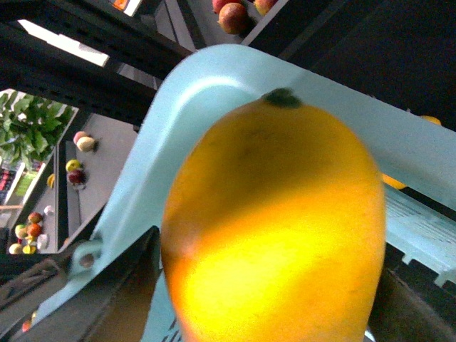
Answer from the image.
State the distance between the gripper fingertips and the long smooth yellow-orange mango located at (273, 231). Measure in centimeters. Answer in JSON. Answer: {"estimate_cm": 3.8}
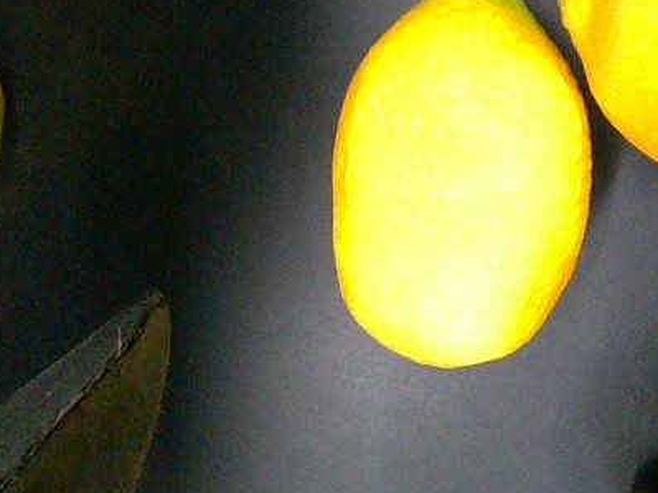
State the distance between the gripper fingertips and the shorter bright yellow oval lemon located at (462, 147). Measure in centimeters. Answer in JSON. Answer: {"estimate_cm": 3.4}
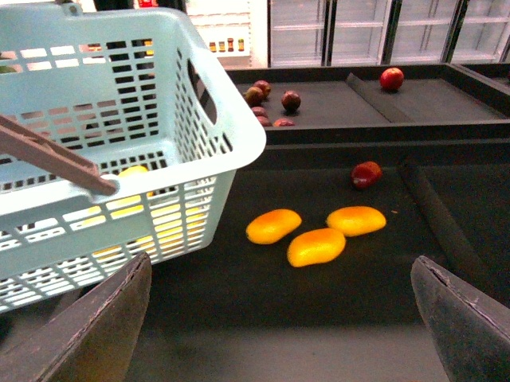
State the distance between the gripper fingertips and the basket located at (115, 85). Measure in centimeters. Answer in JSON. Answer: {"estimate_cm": 40.0}
